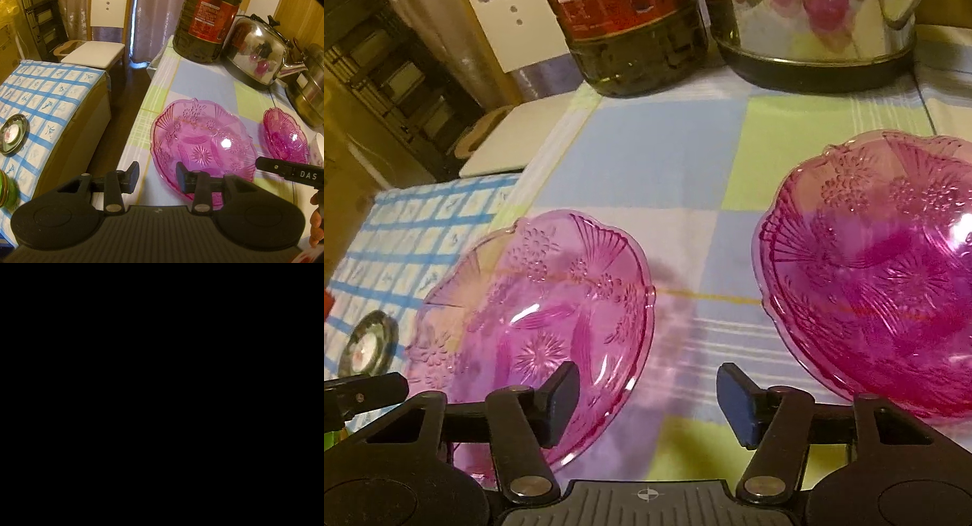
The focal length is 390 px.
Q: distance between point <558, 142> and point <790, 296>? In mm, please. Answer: about 313 mm
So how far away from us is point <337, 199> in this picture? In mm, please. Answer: about 1092 mm
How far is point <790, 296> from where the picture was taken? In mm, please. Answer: about 185 mm
